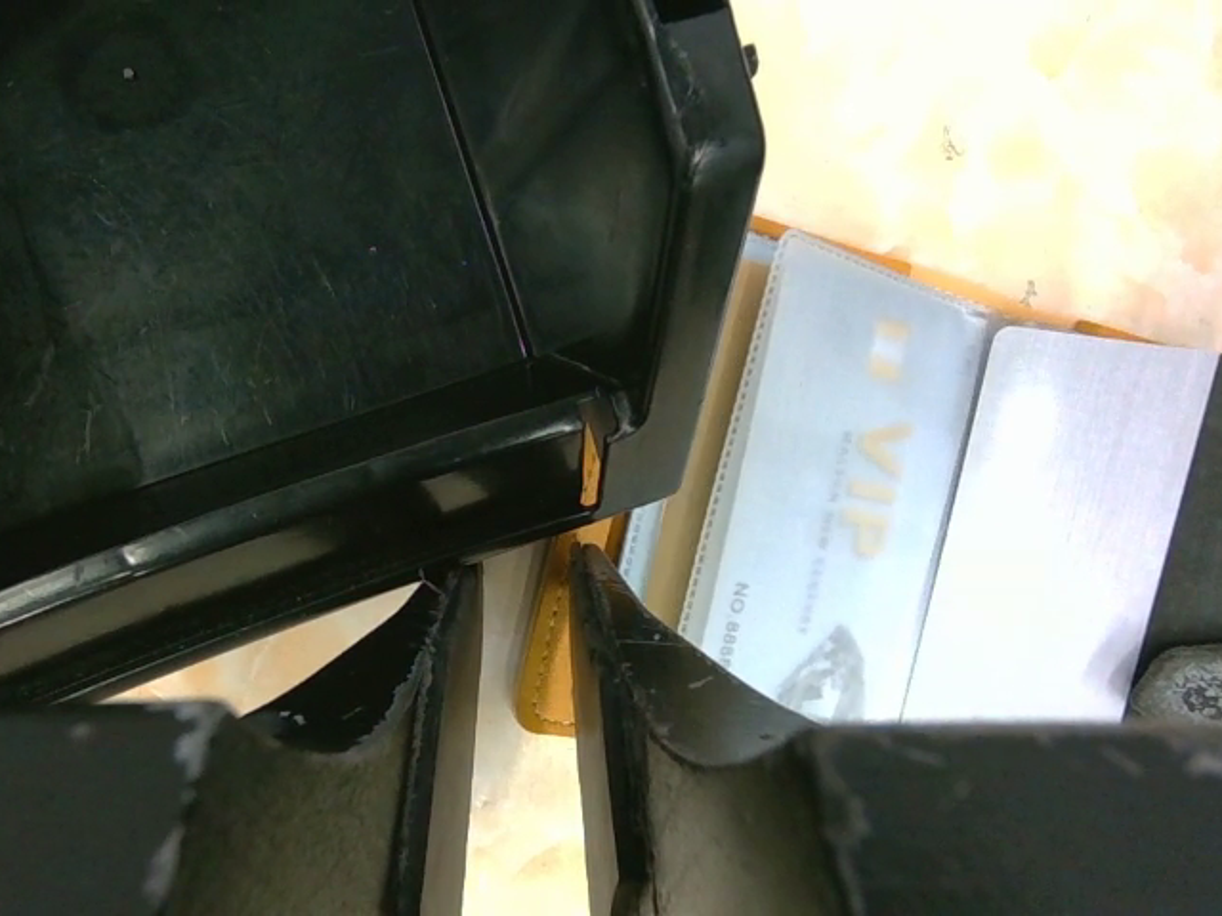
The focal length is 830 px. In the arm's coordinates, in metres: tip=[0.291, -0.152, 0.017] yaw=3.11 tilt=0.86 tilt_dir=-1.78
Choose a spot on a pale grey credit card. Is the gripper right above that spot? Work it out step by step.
Pale grey credit card: at (827, 510)
Where the gripper would land: (516, 560)
Error right in the picture ≈ 0.059 m
Error up in the picture ≈ 0.010 m
Picture right, in the arm's axes = (cos(yaw), sin(yaw)) = (cos(3.11), sin(3.11)) = (-1.000, 0.032)
Picture up, in the arm's axes = (-sin(yaw), cos(yaw)) = (-0.032, -1.000)
Move = error right × picture right + error up × picture up = 0.059 × (-1.000, 0.032) + 0.010 × (-0.032, -1.000) = (-0.059, -0.008) m
New position = tip + move = (0.291, -0.152) + (-0.059, -0.008) = (0.232, -0.160) m
Distance to move = √((-0.059)² + (-0.008)²) = 0.060 m
Lined up (within 0.02 m)? 0.060 ≥ 0.02, so no
